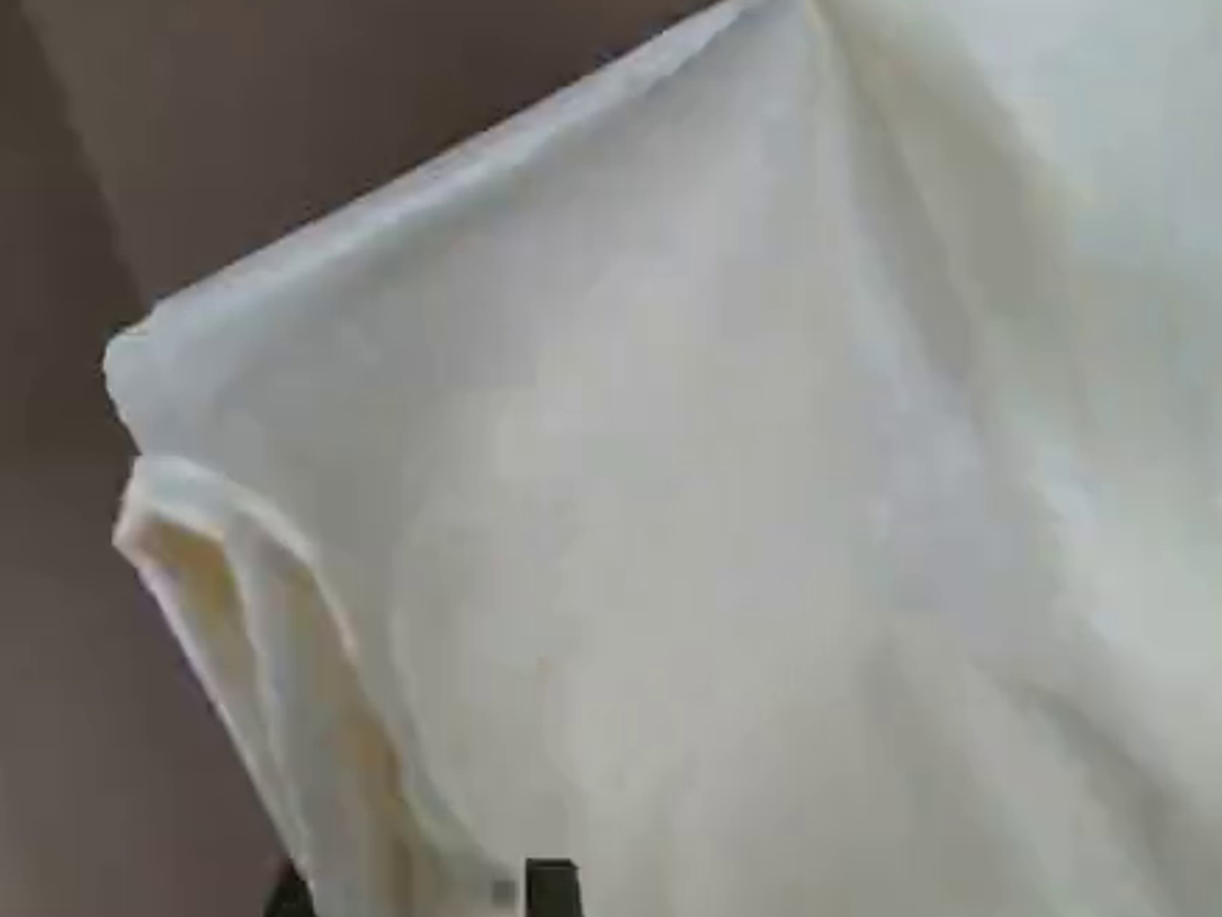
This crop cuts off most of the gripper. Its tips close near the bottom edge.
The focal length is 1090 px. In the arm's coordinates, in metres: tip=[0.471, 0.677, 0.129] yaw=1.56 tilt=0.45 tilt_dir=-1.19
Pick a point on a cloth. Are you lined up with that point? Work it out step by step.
Cloth: at (801, 493)
Going straight down, the gripper lands at: (649, 643)
Offset right in the picture ≈ 0.030 m
Offset up in the picture ≈ 0.036 m
Picture right, in the arm's axes = (cos(yaw), sin(yaw)) = (cos(1.56), sin(1.56)) = (0.011, 1.000)
Picture up, in the arm's axes = (-sin(yaw), cos(yaw)) = (-1.000, 0.011)
Move = offset right × picture right + offset up × picture up = 0.030 × (0.011, 1.000) + 0.036 × (-1.000, 0.011) = (-0.036, 0.030) m
Goal = tip + move = (0.471, 0.677) + (-0.036, 0.030) = (0.435, 0.707) m
Length of the move = √((-0.036)² + 0.030²) = 0.047 m
Lined up (within 0.02 m)? 0.047 ≥ 0.02, so no
